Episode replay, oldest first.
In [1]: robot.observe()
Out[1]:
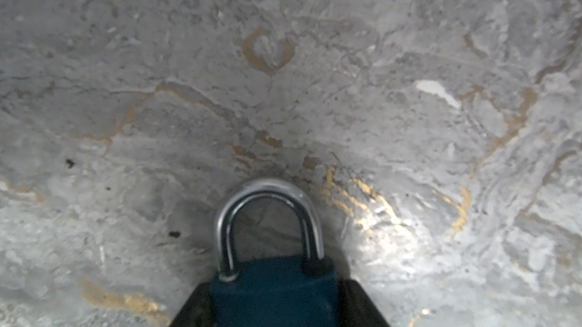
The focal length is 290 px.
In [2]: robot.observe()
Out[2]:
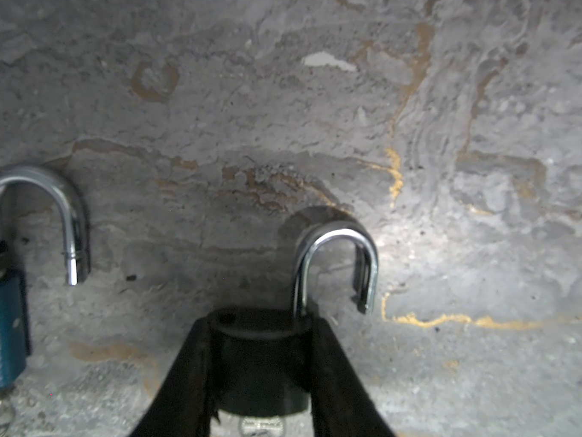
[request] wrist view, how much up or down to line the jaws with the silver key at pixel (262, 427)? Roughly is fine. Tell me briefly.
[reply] Looks like 4 cm down.
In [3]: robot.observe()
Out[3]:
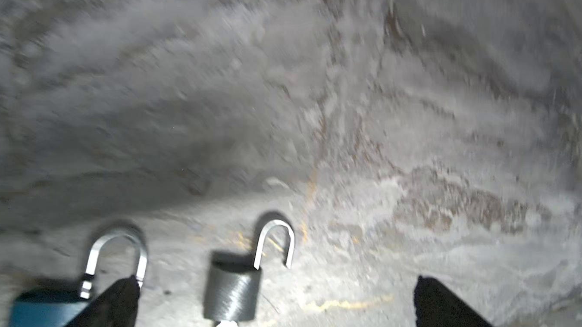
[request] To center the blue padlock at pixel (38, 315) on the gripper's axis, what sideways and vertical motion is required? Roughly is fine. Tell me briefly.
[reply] 12 cm left and 6 cm down, then it's aligned.
